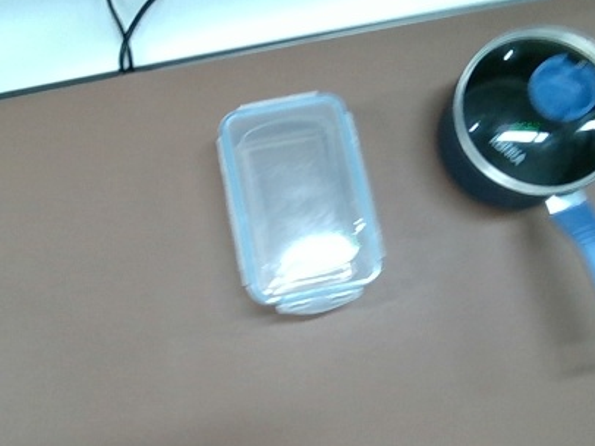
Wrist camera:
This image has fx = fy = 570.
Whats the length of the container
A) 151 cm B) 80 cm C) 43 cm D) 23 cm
D) 23 cm
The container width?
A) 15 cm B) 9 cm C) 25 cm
A) 15 cm
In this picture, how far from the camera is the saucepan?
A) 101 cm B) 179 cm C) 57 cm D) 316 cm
C) 57 cm
